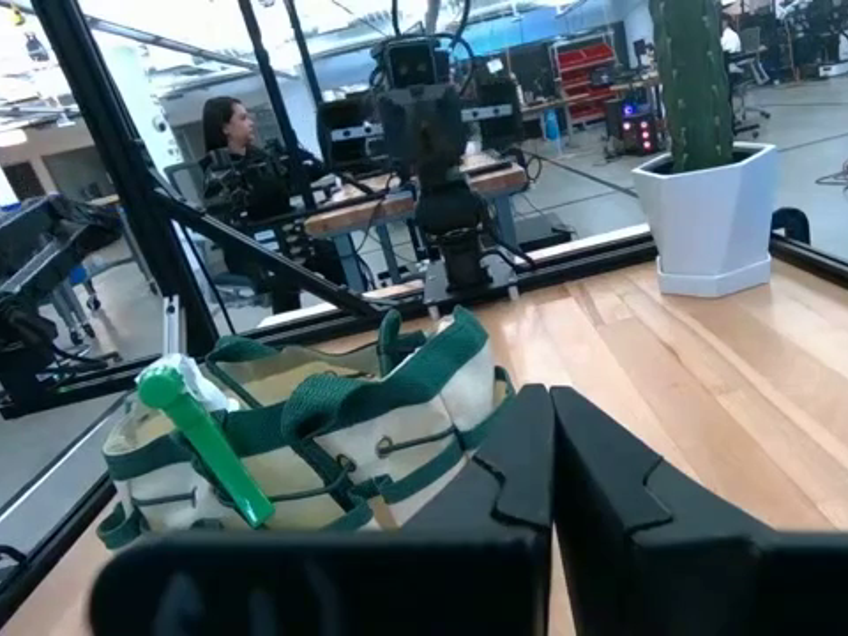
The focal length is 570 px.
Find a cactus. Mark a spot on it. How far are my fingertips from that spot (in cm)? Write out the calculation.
Where the fingertips would meet: pixel (555, 412), depth ≈ 10.9 cm
Cactus: pixel (707, 94), depth ≈ 56.1 cm
Forward = object depth − fingertip depth = 56.1 − 10.9 = 45.2 cm
Right of the fingertips ≈ 19.5 cm
Down from the fingertips ≈ -23.6 cm
Total distance = √(forward² + right² + down²) = √(45.2² + 19.5² + (-23.6)²) = 54.6 cm
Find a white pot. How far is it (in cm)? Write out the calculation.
Position in the image: (707, 205)
Opposite edges: (706, 170), (727, 294)
Size in the image = √((727 − 706)² + (294 − 170)²) = 126 px
Real size ≈ 13.3 cm
Depth = focal length × real size / size in the image = 570 × 13.3 / 126 = 60.2 cm
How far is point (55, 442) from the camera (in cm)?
278.9
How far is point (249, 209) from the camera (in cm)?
208.6
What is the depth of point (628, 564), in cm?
6.1
